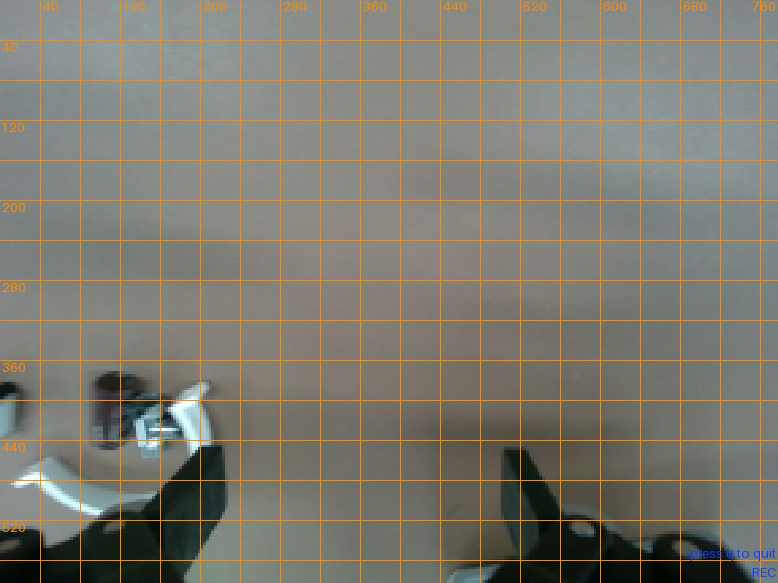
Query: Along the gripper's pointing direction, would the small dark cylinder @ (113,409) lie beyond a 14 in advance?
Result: no
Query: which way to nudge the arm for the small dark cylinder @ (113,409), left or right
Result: left
